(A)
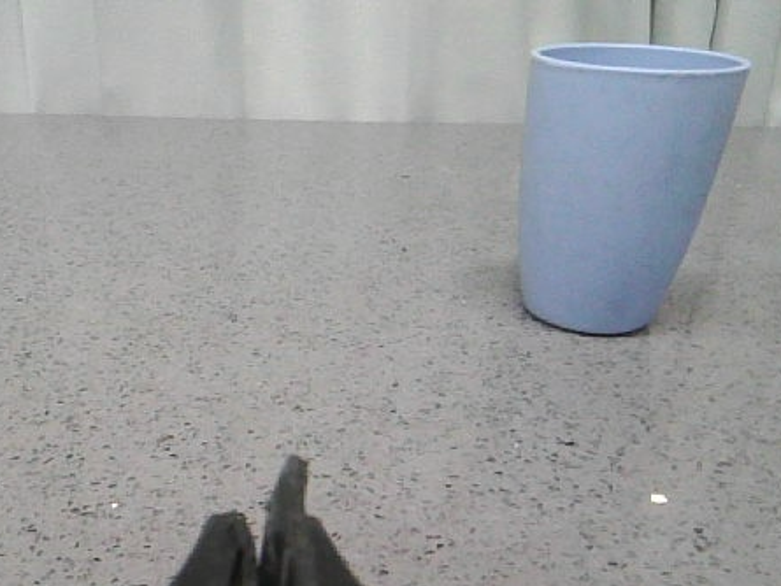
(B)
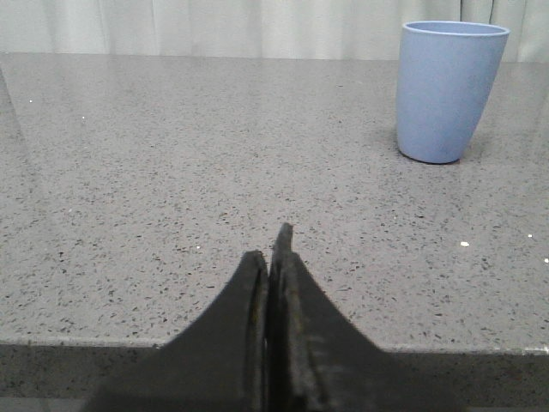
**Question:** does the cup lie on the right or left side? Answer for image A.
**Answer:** right

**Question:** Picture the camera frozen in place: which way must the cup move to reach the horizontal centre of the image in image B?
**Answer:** left

